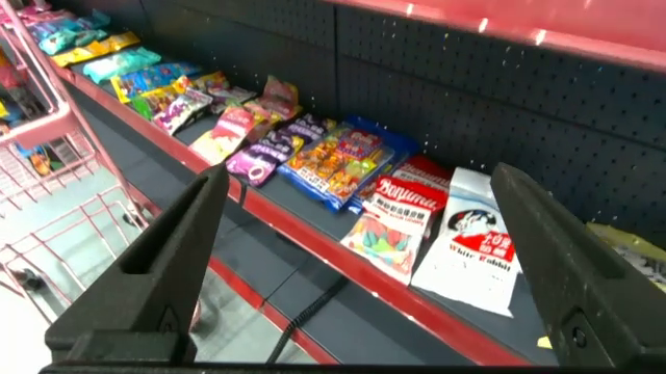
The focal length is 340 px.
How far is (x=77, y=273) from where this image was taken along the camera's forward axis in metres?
1.163

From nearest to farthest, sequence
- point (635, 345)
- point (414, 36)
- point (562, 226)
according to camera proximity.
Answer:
point (635, 345)
point (562, 226)
point (414, 36)

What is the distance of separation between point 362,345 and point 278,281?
28.9 centimetres

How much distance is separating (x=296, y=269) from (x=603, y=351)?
961 millimetres

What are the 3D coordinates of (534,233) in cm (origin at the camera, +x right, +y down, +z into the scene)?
(5.8, 1.3, 10.0)

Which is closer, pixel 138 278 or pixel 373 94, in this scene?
pixel 138 278

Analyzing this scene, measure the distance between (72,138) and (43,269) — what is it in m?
0.922

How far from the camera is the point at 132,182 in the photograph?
1.275 m

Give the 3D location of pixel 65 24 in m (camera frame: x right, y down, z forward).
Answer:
(-1.019, -0.617, 1.298)

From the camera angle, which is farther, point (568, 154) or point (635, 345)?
point (568, 154)

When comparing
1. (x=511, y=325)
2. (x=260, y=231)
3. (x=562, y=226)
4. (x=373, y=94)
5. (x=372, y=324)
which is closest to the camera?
(x=562, y=226)

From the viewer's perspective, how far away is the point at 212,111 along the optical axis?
2.885ft

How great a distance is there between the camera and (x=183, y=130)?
0.835 m

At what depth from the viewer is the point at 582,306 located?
0.079 meters

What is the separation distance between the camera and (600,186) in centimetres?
55.4

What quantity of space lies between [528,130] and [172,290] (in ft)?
2.032

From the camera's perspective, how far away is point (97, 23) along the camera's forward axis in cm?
134.6

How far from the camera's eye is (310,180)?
640mm

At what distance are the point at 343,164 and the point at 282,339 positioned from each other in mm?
497

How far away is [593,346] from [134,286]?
3.98 inches

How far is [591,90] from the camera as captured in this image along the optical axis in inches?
19.17

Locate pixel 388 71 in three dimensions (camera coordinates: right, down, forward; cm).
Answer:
(10.7, -22.7, 67.4)
